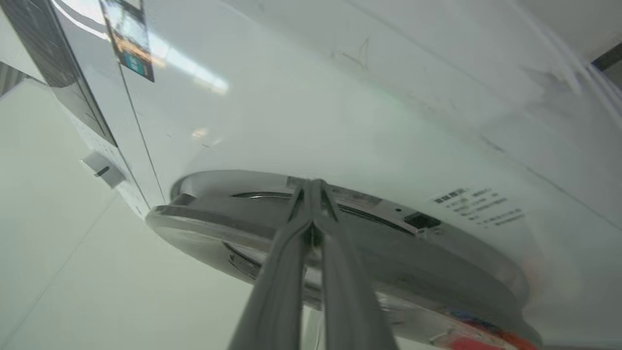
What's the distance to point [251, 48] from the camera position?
around 100 mm

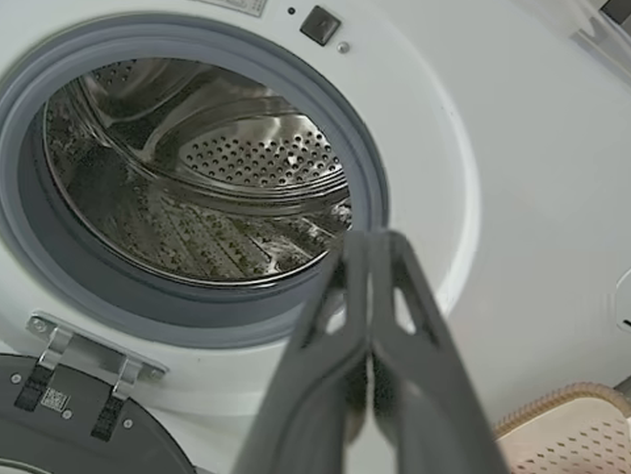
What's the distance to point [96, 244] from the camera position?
around 666 mm

